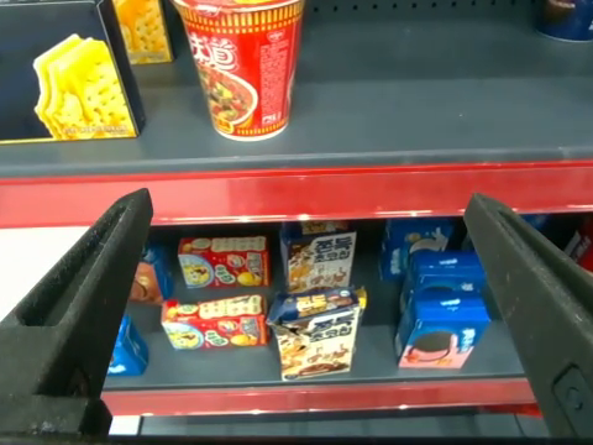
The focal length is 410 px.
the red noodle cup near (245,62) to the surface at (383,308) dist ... 52.1 cm
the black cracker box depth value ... 28.0 cm
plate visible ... no
